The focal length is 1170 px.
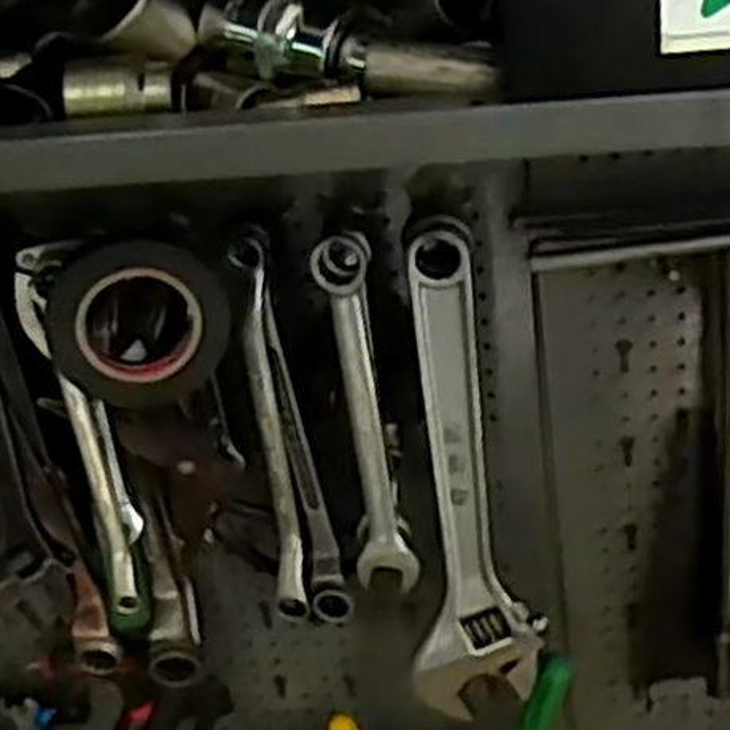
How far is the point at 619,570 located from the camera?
679 millimetres

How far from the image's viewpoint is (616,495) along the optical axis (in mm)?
652

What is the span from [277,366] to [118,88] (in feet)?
0.666

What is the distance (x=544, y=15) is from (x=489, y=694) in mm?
503

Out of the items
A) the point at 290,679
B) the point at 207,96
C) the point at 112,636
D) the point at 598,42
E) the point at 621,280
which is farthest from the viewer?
the point at 290,679

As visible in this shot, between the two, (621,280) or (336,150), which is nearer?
(336,150)

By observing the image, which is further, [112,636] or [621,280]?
[112,636]

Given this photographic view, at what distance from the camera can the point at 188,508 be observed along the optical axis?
0.631 metres

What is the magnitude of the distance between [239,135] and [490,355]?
0.861 ft

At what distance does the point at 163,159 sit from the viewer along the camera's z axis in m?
0.387

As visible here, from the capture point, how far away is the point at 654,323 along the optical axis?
0.597m

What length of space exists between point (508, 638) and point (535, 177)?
25.0cm

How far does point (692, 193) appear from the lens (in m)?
0.558

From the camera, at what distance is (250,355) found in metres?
0.578

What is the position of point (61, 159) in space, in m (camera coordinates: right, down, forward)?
(-0.098, -0.067, 0.384)

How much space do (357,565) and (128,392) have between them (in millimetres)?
164

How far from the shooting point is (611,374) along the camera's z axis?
0.613 meters

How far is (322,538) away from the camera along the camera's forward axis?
0.631 m

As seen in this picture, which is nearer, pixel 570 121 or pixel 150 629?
pixel 570 121

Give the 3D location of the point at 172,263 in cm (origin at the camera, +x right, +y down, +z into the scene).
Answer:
(-8.5, -4.5, 52.3)

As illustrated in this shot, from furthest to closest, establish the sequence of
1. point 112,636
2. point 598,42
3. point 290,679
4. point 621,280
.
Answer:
point 290,679, point 112,636, point 621,280, point 598,42

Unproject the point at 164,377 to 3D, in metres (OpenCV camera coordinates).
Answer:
(-0.090, 0.006, 0.536)

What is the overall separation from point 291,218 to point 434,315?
0.091 meters
